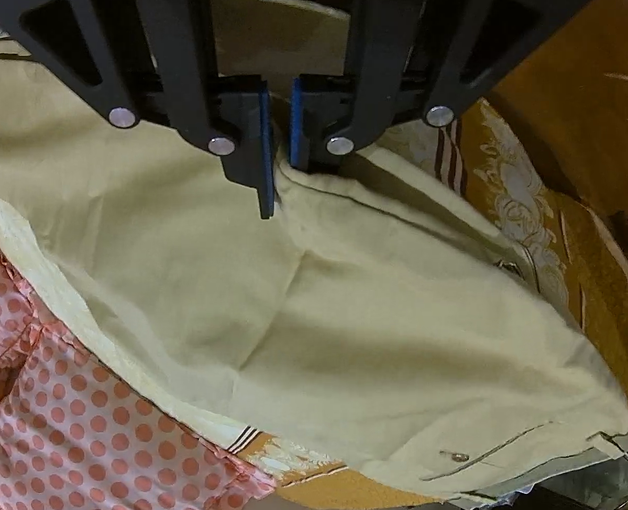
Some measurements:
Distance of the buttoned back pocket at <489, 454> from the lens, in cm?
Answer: Roughly 15.6 cm.
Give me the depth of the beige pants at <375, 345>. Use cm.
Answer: Roughly 14.6 cm.
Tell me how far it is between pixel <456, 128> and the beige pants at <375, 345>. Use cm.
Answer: Roughly 12.9 cm.
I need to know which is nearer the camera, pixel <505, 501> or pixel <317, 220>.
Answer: Pixel <317, 220>.
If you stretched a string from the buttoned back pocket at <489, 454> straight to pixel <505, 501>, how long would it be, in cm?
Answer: Roughly 51.8 cm.
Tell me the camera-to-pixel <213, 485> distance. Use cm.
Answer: Roughly 39.4 cm.
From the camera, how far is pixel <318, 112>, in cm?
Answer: Roughly 7.2 cm.
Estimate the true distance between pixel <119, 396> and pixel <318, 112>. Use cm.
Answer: Roughly 51.3 cm.
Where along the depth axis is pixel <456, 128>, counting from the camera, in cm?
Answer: Roughly 16.4 cm.
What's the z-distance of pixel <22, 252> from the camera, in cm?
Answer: Roughly 32.5 cm.
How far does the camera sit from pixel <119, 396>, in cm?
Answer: Roughly 40.1 cm.
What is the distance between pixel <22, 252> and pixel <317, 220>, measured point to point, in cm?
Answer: Roughly 47.4 cm.
